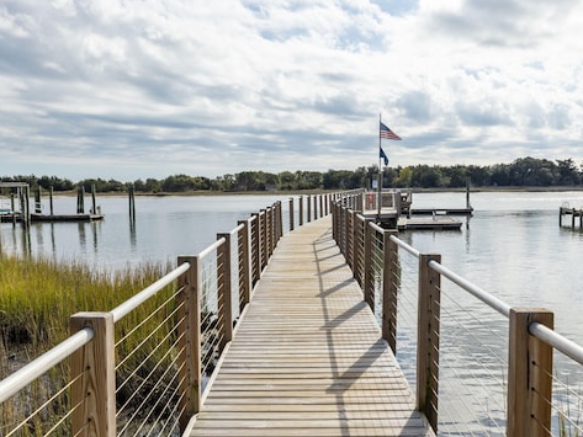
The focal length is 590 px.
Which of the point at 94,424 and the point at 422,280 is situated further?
the point at 422,280

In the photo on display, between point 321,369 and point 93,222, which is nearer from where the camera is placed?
point 321,369

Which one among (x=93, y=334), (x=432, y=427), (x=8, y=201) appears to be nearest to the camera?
(x=93, y=334)

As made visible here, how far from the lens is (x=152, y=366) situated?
6.23 meters

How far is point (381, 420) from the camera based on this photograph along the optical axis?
3877mm

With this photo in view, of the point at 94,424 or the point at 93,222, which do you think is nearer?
the point at 94,424

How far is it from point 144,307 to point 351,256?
13.7ft

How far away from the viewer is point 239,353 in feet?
18.2

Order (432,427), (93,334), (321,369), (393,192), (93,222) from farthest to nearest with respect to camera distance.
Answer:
1. (93,222)
2. (393,192)
3. (321,369)
4. (432,427)
5. (93,334)

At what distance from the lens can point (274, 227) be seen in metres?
14.4

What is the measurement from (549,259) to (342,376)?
18207 mm

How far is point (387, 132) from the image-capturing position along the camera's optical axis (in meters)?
22.0

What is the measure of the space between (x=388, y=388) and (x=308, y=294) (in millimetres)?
3846

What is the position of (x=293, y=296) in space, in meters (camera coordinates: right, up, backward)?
(0.04, -1.08, -8.24)

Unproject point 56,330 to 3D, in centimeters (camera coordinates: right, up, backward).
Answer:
(-276, -132, -705)

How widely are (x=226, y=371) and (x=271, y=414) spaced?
110 centimetres

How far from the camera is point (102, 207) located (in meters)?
70.0

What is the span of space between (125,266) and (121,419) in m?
12.7

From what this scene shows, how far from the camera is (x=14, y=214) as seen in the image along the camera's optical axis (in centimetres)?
3709

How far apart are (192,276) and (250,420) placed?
3.45ft

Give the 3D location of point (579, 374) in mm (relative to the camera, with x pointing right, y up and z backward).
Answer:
(3801, -2063, -7656)

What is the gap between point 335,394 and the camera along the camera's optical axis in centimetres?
436

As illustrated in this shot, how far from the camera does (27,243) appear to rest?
28.9 m
